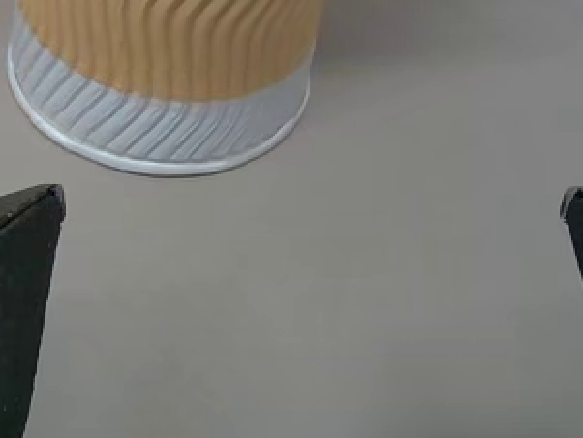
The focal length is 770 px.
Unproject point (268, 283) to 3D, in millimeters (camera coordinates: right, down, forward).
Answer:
(-5, 13, 154)

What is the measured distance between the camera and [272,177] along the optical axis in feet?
0.560

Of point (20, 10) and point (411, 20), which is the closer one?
point (20, 10)

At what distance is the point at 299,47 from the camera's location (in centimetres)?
16.4

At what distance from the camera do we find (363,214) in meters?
0.170

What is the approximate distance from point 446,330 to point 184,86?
0.071m

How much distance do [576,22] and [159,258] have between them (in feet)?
0.519

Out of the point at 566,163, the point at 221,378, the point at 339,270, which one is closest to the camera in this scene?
the point at 221,378

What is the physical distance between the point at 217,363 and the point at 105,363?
0.066 ft

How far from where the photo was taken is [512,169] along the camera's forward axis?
0.623ft

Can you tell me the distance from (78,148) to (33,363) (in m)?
0.080

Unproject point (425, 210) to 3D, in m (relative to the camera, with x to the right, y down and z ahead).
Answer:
(0.030, -0.002, 0.175)

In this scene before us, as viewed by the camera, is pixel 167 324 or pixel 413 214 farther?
pixel 413 214

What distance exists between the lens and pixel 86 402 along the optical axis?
0.130m

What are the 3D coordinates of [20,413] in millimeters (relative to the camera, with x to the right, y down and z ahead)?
(-30, 22, 85)

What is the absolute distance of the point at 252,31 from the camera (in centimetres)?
15.0

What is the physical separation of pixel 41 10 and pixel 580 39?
161 mm

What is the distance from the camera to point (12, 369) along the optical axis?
0.082 meters

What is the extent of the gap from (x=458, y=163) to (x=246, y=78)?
2.35 inches

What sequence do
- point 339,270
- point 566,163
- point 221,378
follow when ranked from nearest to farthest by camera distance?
point 221,378 < point 339,270 < point 566,163

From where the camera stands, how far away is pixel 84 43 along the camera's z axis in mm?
145

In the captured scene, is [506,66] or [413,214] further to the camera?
[506,66]

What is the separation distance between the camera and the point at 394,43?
210 mm
